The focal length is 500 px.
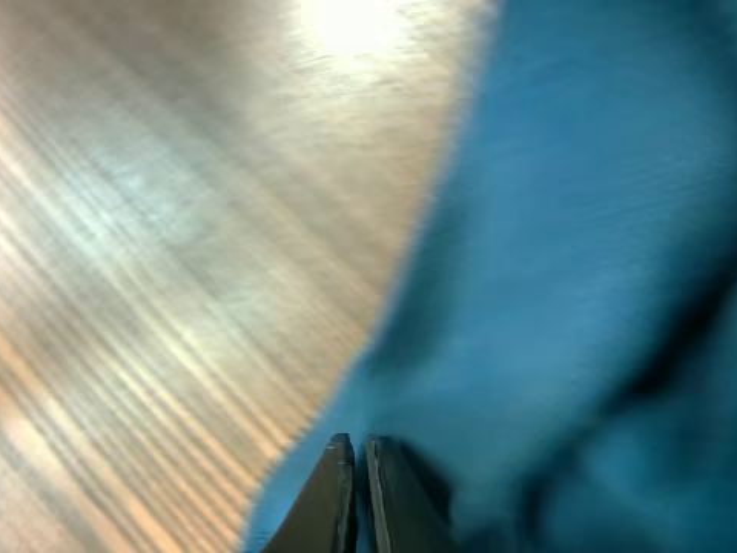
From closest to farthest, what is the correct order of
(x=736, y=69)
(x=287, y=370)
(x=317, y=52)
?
1. (x=736, y=69)
2. (x=317, y=52)
3. (x=287, y=370)

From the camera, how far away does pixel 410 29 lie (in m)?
0.14

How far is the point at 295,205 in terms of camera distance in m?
0.16

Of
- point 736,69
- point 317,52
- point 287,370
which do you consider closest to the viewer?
point 736,69

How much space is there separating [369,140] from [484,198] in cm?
3.9

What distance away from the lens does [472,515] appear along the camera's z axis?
0.16 metres

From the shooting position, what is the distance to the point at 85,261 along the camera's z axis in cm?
19.4

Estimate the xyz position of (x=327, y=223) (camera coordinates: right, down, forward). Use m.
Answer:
(-0.013, -0.017, 0.157)

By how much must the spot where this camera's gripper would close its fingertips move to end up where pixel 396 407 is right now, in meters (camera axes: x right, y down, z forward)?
(0.009, 0.007, 0.063)

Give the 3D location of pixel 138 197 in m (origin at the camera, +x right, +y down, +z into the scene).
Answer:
(-0.083, -0.029, 0.180)

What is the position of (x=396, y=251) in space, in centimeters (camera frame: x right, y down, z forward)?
(0.9, -0.8, 15.1)

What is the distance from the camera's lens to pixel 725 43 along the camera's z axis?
112 millimetres

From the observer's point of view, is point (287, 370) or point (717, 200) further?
point (287, 370)

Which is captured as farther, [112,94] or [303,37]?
[112,94]

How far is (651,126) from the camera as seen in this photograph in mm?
119

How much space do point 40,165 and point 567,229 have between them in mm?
194

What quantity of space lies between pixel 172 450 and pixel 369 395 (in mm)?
91

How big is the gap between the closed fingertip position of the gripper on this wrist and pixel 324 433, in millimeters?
79

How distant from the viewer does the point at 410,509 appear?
0.211ft

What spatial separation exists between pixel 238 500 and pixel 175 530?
0.04 meters

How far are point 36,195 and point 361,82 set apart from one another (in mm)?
142

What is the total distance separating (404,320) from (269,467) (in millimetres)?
79

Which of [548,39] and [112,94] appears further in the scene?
[112,94]

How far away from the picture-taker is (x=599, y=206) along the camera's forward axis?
126 mm

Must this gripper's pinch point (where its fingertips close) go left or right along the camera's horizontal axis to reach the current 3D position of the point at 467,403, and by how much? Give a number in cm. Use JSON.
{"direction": "right", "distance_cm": 3.0}

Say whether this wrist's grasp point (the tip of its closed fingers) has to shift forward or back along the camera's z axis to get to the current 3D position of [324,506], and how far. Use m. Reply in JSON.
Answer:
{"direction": "back", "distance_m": 0.030}

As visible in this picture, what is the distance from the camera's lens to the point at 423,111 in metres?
0.14
